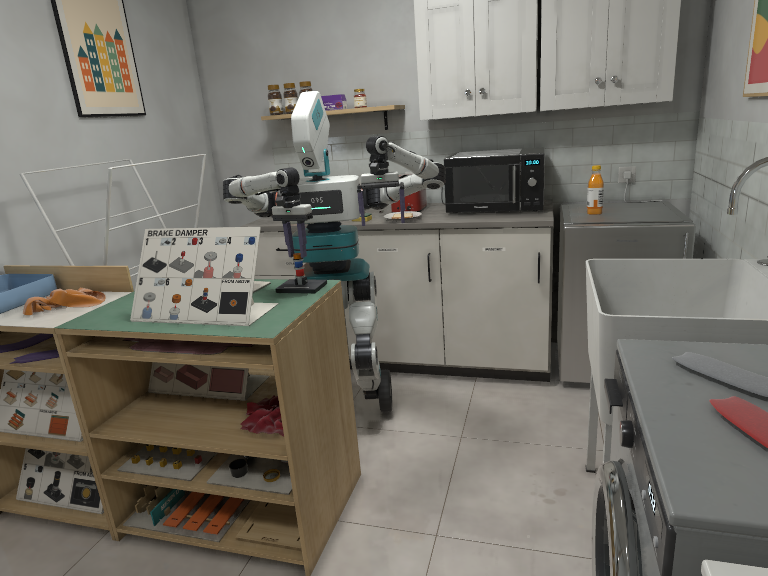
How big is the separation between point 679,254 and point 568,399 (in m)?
0.848

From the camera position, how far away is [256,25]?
3155 mm

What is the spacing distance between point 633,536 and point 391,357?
2020 mm

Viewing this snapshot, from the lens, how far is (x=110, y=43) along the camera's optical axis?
2650mm

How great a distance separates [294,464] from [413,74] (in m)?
2.272

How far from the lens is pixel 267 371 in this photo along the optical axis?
2141mm

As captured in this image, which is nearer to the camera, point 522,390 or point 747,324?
point 747,324

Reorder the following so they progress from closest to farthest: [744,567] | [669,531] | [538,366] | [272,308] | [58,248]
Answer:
[744,567] → [669,531] → [272,308] → [58,248] → [538,366]

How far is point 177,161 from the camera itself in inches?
124.95

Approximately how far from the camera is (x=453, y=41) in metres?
2.691

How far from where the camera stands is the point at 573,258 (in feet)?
8.213

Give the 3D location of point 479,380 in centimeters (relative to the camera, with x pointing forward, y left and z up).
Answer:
(287.6, -51.7, -50.1)

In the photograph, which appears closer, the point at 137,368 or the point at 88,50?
the point at 137,368

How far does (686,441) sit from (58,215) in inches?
100.70

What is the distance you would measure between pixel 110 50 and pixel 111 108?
0.937 ft

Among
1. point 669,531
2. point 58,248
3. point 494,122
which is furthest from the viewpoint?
point 494,122

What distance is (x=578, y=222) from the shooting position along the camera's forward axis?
8.239ft

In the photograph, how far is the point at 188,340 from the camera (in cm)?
154.1

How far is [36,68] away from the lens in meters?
2.286

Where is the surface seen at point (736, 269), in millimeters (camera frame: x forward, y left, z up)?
(1752, -1162, 61)

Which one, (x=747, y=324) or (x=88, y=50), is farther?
(x=88, y=50)

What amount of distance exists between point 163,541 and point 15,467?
2.584ft

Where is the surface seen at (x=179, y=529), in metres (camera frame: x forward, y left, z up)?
(1.872, 0.720, -0.850)
